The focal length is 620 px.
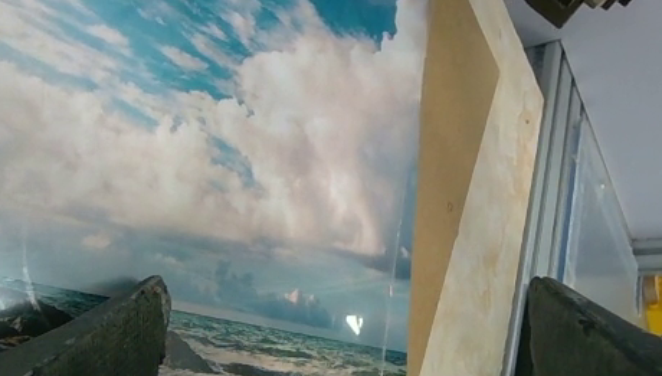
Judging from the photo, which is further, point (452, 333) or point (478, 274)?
point (478, 274)

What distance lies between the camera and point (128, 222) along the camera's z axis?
150 mm

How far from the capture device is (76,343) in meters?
0.10

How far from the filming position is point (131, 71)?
156mm

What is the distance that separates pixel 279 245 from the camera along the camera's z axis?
0.638 ft

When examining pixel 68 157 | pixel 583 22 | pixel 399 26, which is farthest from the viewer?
pixel 583 22

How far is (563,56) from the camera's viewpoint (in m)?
0.51

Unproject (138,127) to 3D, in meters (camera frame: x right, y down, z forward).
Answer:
(-0.047, -0.015, 0.155)

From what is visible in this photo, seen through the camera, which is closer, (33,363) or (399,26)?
(33,363)

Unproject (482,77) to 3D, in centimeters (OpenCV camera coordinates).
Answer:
(8.5, -6.2, 34.9)

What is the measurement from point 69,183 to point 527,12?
430 mm

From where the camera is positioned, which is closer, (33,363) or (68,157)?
(33,363)

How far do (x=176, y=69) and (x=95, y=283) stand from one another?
0.06m

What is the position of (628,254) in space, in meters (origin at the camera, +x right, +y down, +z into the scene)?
(0.315, 0.070, 0.645)

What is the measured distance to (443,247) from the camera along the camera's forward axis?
0.953 ft

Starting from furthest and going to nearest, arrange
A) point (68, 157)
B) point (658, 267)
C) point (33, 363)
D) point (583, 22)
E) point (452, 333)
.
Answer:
point (658, 267) > point (583, 22) > point (452, 333) > point (68, 157) > point (33, 363)

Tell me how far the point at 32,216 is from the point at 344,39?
5.51 inches

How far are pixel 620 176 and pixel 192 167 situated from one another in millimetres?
545

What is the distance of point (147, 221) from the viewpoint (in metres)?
0.15

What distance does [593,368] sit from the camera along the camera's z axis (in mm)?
106

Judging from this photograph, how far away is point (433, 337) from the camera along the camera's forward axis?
27.9 cm

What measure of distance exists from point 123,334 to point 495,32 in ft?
1.06

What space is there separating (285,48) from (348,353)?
0.11 meters
